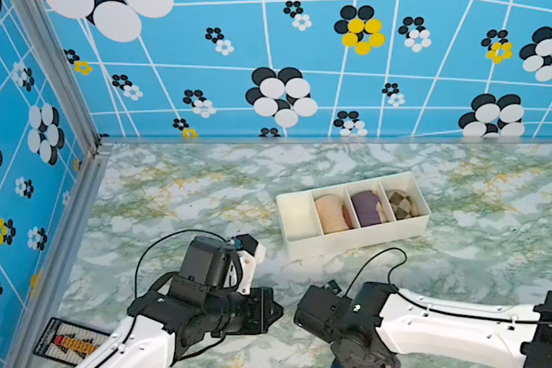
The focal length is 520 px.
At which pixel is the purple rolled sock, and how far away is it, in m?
(365, 202), 1.048 m
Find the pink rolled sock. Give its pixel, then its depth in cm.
(333, 218), 101.7 cm
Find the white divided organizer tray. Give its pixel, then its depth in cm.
(327, 213), 102.2 cm
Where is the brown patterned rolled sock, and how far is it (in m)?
(400, 201), 1.049 m
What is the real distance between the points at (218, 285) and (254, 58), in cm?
57.6
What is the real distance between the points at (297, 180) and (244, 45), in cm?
30.8
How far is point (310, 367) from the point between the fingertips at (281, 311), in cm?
12.9
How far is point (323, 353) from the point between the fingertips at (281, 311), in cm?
12.9
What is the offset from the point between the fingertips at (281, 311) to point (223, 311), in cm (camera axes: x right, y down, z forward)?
-7.3, -3.1, -13.2
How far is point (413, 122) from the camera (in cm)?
124.3
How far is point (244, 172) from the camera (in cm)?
117.1
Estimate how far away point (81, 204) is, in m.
1.14
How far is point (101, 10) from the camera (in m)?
1.01
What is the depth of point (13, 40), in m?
0.95
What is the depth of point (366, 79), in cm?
114.0
